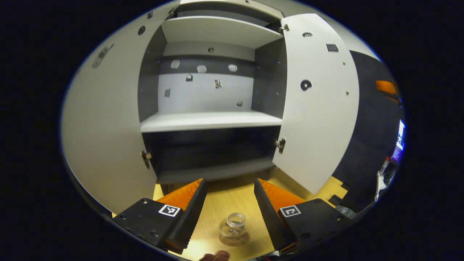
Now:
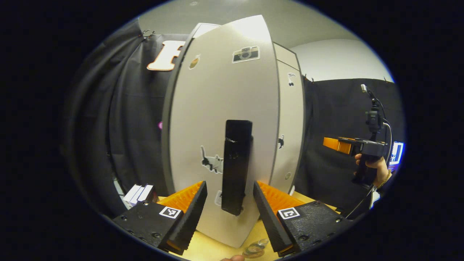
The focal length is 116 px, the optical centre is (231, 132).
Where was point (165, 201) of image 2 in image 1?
on the gripper
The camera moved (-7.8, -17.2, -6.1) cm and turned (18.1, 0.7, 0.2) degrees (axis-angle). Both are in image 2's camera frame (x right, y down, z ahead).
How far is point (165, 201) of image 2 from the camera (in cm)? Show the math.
Same point in image 1: it moves with the camera, so can't triangulate
Estimated depth ~ 7.8 cm
